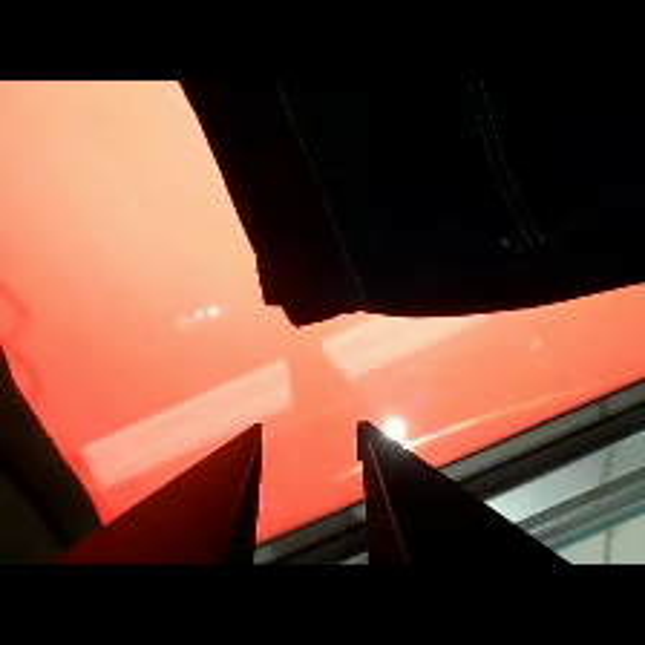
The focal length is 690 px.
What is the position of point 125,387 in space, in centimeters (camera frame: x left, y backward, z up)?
(9.5, -37.7, -2.9)

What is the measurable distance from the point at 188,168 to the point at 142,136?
0.026m

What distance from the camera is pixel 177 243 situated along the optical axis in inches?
13.83

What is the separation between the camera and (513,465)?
0.422 metres

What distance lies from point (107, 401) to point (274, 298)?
0.108 metres

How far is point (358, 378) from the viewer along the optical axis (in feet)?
1.280

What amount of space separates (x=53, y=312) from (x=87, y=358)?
30 mm

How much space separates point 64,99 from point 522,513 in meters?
0.350

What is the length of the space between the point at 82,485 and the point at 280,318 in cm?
14.7

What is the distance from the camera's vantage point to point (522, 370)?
400 mm

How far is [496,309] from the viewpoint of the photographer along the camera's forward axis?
36.7 cm

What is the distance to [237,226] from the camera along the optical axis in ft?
1.149

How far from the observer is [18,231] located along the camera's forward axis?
1.105 ft

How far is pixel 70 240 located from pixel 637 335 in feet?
1.040

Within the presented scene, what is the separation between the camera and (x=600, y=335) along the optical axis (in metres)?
0.396

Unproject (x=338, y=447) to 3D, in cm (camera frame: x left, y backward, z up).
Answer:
(-2.2, -40.5, -6.7)

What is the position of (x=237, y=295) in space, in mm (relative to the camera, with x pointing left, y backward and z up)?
(33, -365, 20)

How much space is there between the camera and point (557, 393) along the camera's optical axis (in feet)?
1.339
